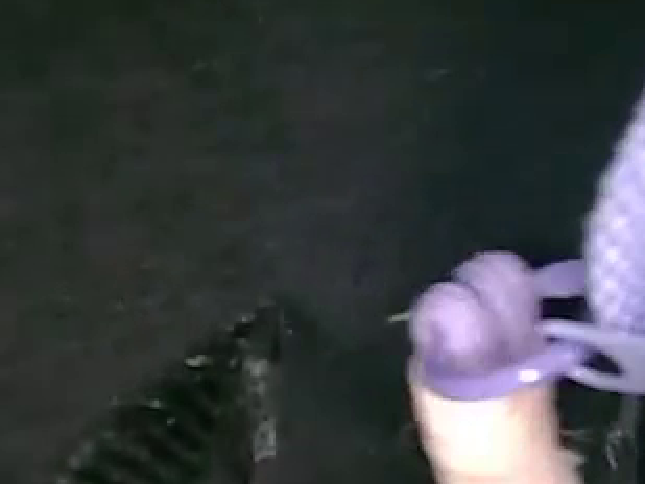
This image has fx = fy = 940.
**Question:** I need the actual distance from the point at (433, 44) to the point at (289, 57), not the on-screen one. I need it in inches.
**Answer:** 0.6 in

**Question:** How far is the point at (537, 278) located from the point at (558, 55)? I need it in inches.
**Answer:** 1.1 in

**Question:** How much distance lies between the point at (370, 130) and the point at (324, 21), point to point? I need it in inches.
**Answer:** 0.5 in

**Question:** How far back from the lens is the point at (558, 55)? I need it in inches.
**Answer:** 4.1 in

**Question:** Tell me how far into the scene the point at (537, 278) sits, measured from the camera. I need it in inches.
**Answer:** 4.5 in

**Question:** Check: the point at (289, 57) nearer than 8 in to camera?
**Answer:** yes

